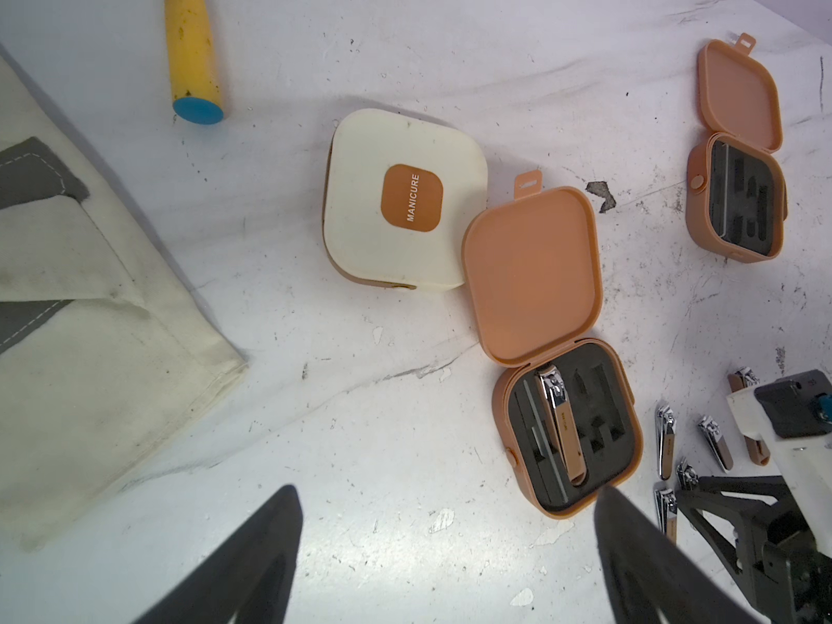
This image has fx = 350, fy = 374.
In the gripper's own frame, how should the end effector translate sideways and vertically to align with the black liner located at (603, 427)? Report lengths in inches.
Right by 4.6 inches, down by 4.5 inches
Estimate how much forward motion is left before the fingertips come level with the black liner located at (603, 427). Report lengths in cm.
14.4 centimeters
